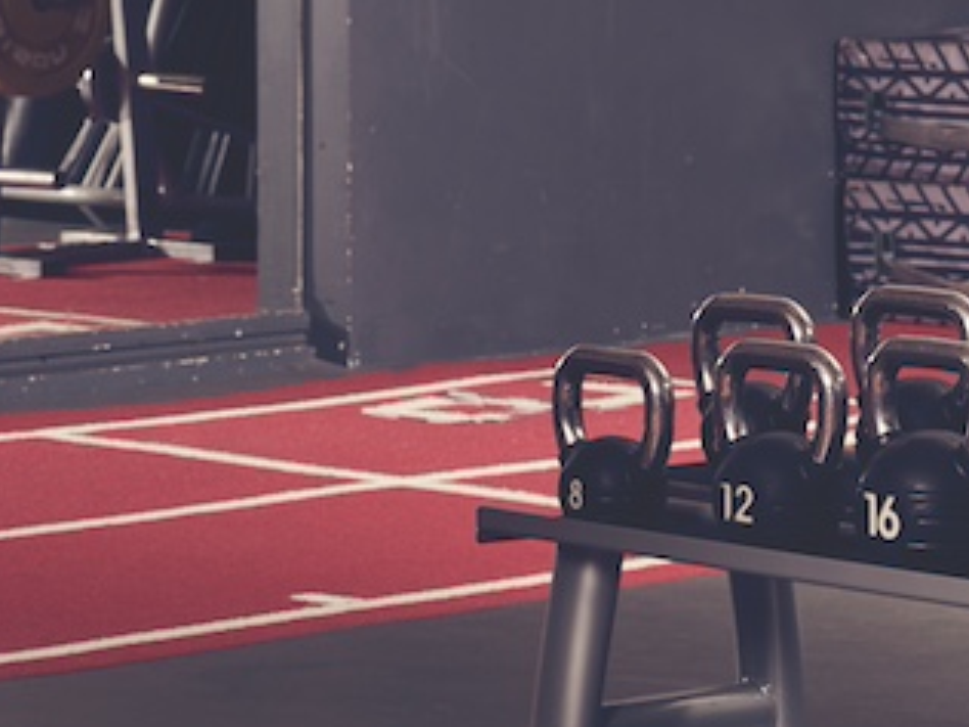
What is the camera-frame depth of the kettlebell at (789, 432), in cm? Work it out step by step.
Edges: (786, 340), (785, 550)
Physical span across the line of sight ≈ 20.5 cm
Span in the image = √((786 − 785)² + (550 − 340)²) = 210 px
Focal length ≈ 4550 px
Distance = focal length × physical span ÷ span in the image = 4550 × 20.5 ÷ 210 = 444.2 cm
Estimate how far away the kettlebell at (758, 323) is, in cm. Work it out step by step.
Edges: (809, 314), (700, 443)
Physical span across the line of sight ≈ 17.1 cm
Span in the image = √((809 − 700)² + (443 − 314)²) = 169 px
Distance = focal length × physical span ÷ span in the image = 4550 × 17.1 ÷ 169 = 460.4 cm
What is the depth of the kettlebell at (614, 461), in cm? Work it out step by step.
Edges: (612, 346), (612, 522)
Physical span across the line of sight ≈ 17.6 cm
Span in the image = 522 − 346 = 176 px
Distance = focal length × physical span ÷ span in the image = 4550 × 17.6 ÷ 176 = 455.0 cm
